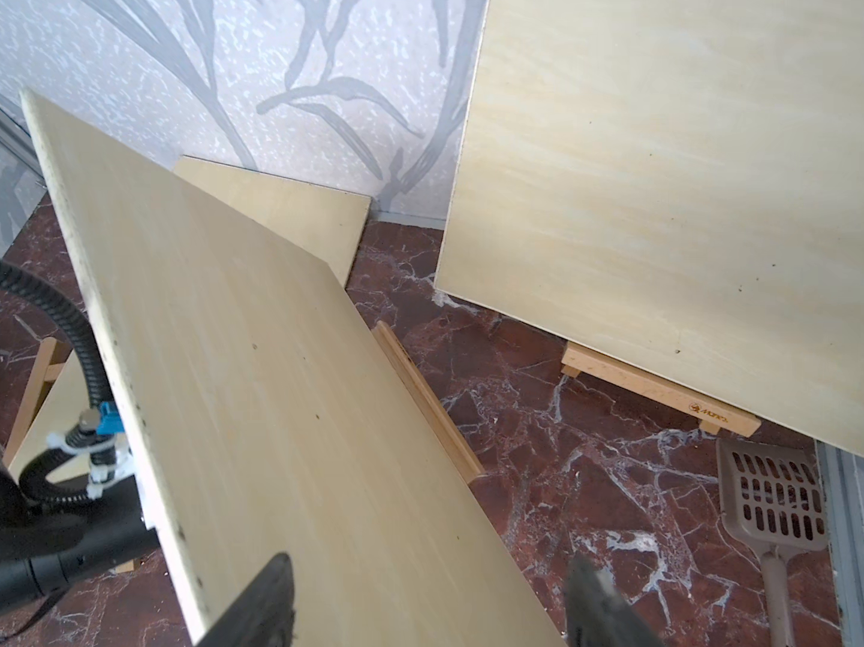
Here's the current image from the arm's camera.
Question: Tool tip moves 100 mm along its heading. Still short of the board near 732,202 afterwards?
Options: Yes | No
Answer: Yes

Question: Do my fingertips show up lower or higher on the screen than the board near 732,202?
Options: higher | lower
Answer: lower

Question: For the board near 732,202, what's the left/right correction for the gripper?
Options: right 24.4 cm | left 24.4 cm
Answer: right 24.4 cm

